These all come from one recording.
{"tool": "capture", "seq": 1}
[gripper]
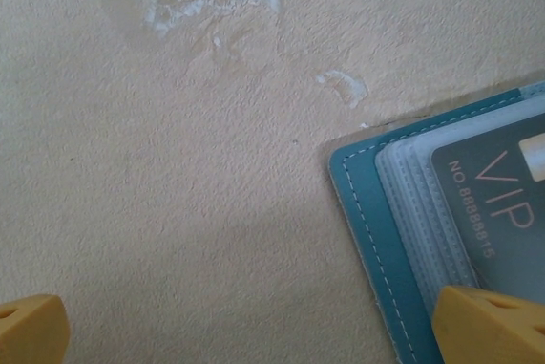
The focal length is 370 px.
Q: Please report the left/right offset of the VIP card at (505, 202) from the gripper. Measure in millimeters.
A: 65mm right
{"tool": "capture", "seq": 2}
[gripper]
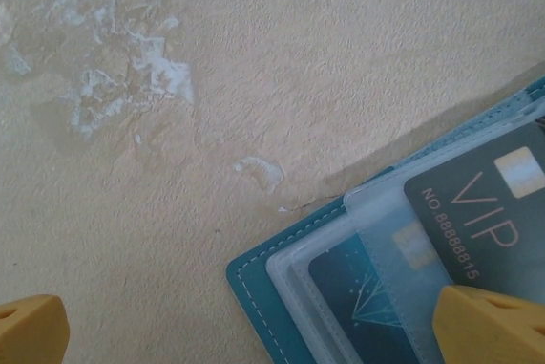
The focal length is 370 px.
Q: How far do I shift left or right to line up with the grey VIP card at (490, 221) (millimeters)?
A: 62mm right
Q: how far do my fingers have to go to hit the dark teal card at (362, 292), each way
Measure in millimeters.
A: 30mm right, 0mm up and 4mm forward
